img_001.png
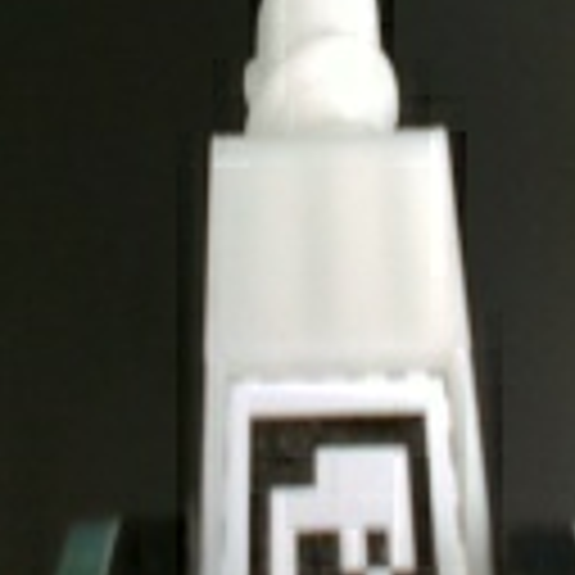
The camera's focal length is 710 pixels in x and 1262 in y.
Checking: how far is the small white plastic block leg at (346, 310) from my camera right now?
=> Approximately 8.3 cm
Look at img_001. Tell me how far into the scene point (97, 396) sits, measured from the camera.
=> Approximately 22.1 cm
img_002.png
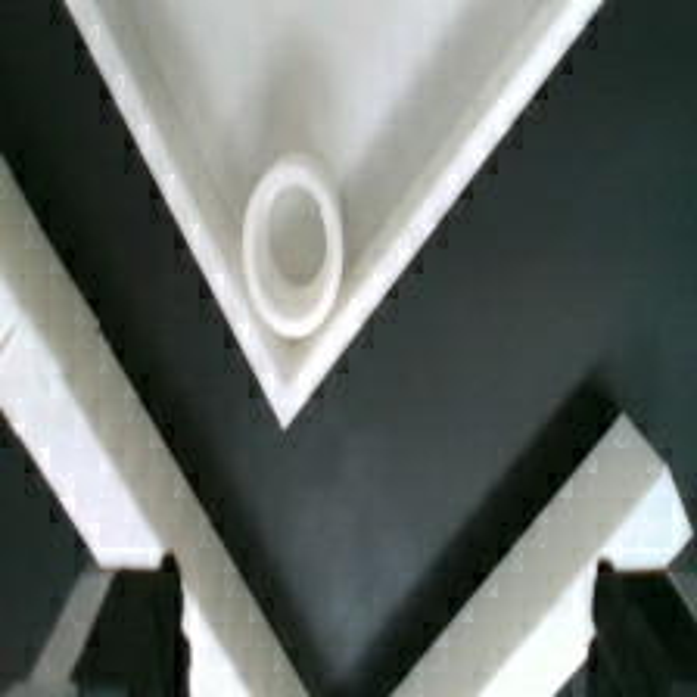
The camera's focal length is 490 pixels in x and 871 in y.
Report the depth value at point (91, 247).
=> Approximately 18.6 cm
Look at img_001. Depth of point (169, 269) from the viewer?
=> Approximately 23.1 cm
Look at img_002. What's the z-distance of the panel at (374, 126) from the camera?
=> Approximately 17.8 cm
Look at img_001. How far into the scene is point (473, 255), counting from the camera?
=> Approximately 22.7 cm
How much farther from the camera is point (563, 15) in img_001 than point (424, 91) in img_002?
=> 7.4 cm
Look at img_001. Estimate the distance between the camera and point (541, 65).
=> Approximately 24.4 cm
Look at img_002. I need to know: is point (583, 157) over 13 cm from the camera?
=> Yep
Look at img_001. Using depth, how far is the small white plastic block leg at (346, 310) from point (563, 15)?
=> Approximately 19.8 cm
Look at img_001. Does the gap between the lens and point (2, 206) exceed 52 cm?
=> Nope
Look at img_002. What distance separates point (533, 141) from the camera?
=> Approximately 18.3 cm
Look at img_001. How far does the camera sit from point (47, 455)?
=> Approximately 21.7 cm
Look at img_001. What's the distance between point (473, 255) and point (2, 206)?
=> Approximately 15.5 cm
